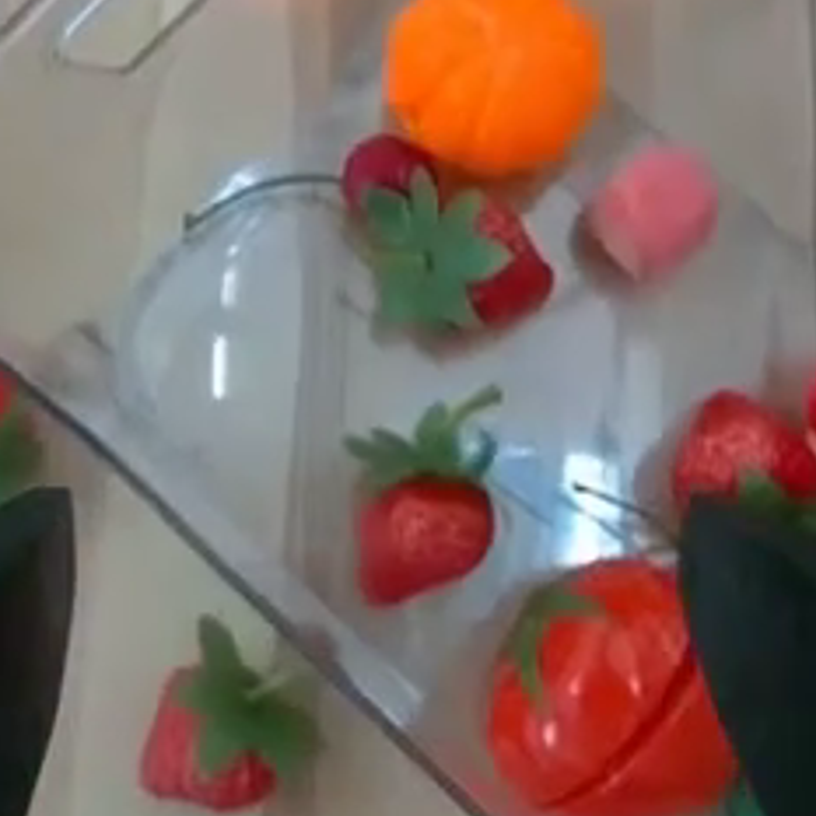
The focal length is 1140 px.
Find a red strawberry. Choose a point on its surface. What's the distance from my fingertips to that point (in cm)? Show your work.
Where the fingertips would meet: pixel (384, 539), depth ≈ 11.0 cm
Red strawberry: pixel (236, 733), depth ≈ 23.4 cm
Forward = object depth − fingertip depth = 23.4 − 11.0 = 12.4 cm
Right of the fingertips ≈ -1.9 cm
Down from the fingertips ≈ 6.2 cm
Distance = √(forward² + right² + down²) = √(12.4² + (-1.9)² + 6.2²) = 14.0 cm
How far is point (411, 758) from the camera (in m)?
0.261
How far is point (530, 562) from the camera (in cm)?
27.0
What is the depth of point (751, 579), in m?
0.093
